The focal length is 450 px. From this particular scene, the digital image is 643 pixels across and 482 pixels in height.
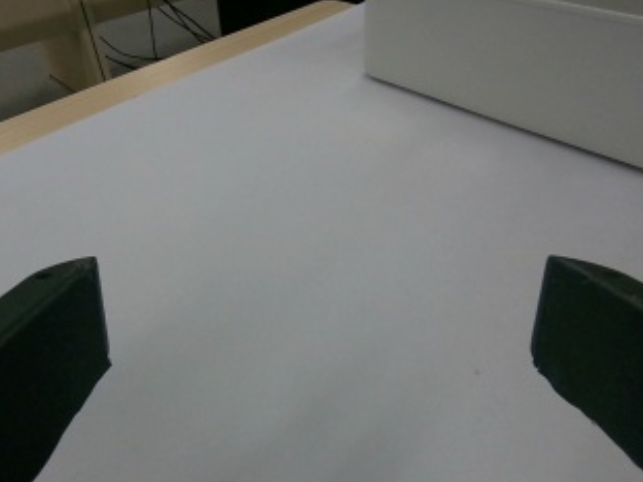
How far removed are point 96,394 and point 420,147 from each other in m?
0.278

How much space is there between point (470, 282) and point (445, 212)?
6.0 cm

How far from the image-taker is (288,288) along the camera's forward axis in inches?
9.81

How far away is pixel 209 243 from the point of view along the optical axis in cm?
27.2

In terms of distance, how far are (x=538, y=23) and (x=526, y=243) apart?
0.509 feet

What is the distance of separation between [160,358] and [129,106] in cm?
26.7

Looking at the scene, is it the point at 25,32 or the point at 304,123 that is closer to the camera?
the point at 304,123

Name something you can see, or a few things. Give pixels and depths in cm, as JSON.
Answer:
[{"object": "bin", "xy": [546, 85], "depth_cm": 33.6}]

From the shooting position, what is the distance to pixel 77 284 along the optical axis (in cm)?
7.7

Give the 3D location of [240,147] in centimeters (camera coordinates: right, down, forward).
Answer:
(-6.3, -7.3, 34.7)

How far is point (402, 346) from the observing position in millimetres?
227

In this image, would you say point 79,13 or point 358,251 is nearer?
point 358,251

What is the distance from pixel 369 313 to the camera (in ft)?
0.788

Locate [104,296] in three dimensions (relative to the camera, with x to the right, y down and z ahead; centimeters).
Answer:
(-11.9, 3.1, 23.5)

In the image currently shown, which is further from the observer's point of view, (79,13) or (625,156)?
(79,13)

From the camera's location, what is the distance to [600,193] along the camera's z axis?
32.1cm

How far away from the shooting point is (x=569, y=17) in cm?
30.5

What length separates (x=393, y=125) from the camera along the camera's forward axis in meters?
0.379
